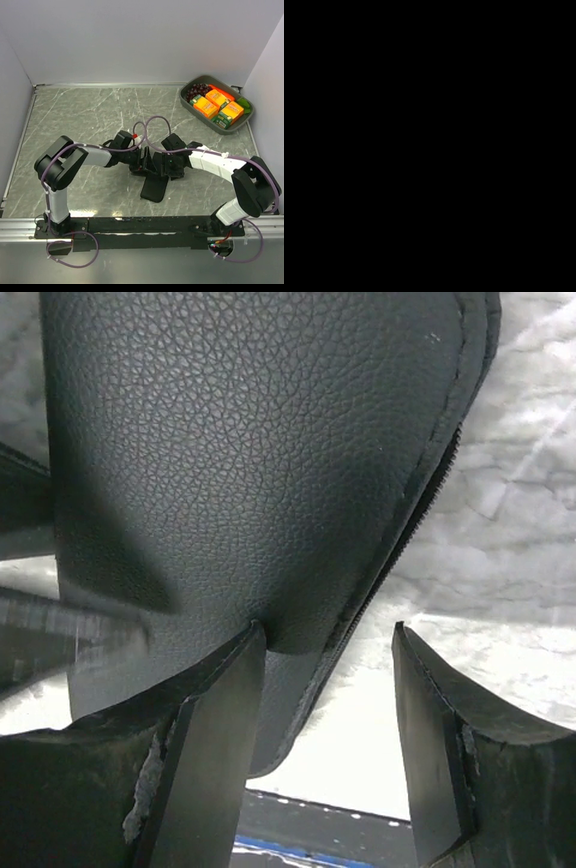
For this image, determine the depth of the leather case @ <253, 449>. Measure in centimeters. Roughly is fine. Leave out the unit.
11
aligned with the leather case @ <253, 449> within 4 cm? True or false?
false
